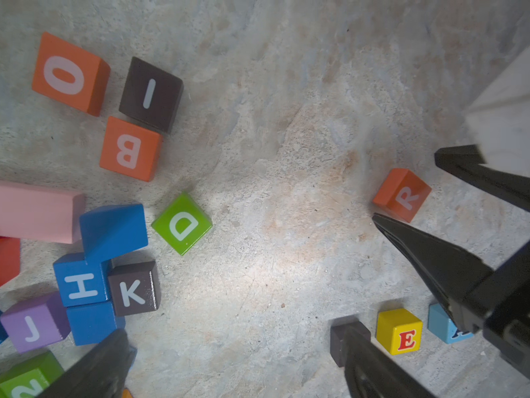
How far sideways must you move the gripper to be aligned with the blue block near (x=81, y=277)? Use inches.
Seen from the wrist camera, the blue block near (x=81, y=277) is offset from the fingertips by 4.0 inches to the left.
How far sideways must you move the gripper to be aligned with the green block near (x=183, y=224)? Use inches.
Seen from the wrist camera, the green block near (x=183, y=224) is offset from the fingertips by 1.4 inches to the left.
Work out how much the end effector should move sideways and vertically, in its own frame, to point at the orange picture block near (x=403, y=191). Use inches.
To center the orange picture block near (x=403, y=191) on the tool axis, the gripper moves 5.1 inches to the right and 0.9 inches up.
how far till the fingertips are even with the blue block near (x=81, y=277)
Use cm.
The axial distance from the jaws to the blue block near (x=81, y=277) is 4.8 centimetres.
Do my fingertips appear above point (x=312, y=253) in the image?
No.
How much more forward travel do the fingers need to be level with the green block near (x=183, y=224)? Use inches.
Ignoring sideways offset, the green block near (x=183, y=224) is ahead of the fingertips along the gripper's axis by 2.5 inches.
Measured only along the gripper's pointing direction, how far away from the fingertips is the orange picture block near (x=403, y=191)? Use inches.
In the gripper's forward direction, the gap from the tips to the orange picture block near (x=403, y=191) measures 3.8 inches.
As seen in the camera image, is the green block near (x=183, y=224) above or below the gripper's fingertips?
In the camera image, the green block near (x=183, y=224) is above the gripper's fingertips.
